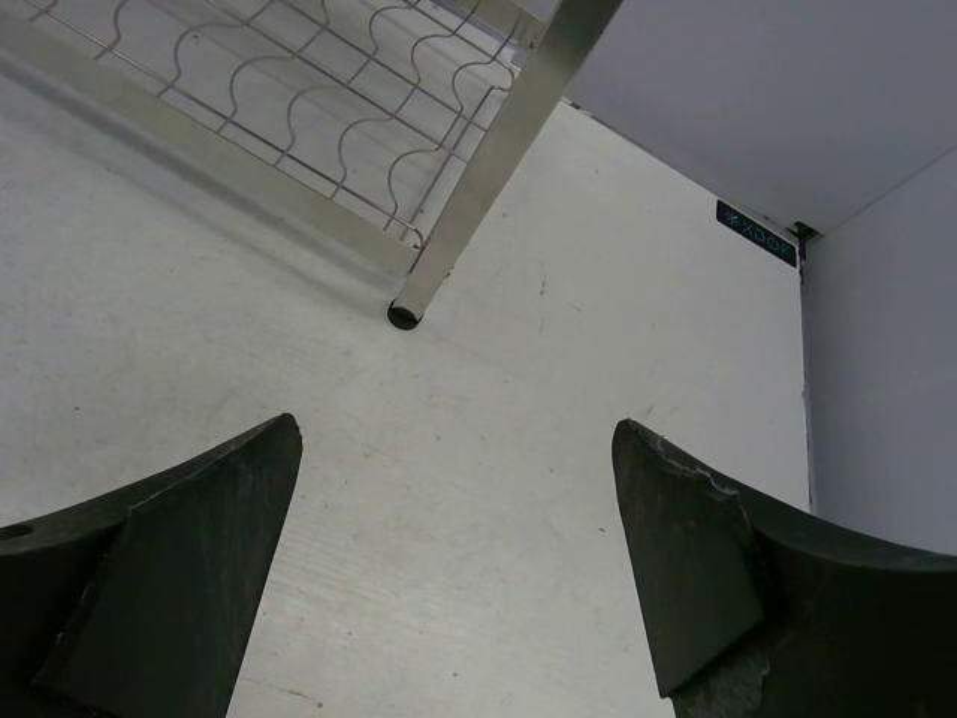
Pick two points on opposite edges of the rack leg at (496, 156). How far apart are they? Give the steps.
Actual size ≈ 2.0 cm
Edges: (479, 146), (515, 168)
Size in pixels = √((515 - 479)² + (168 - 146)²) = 42 px
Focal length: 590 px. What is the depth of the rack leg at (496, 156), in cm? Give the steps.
Distance = focal length · actual size / size in pixels = 590 · 2.0 / 42 = 28.1 cm
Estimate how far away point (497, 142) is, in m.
0.273
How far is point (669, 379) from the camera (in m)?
0.480
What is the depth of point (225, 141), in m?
0.313
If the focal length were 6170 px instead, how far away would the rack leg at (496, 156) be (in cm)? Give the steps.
Distance = focal length · actual size / size in pixels = 6170 · 2.0 / 42 = 293.8 cm
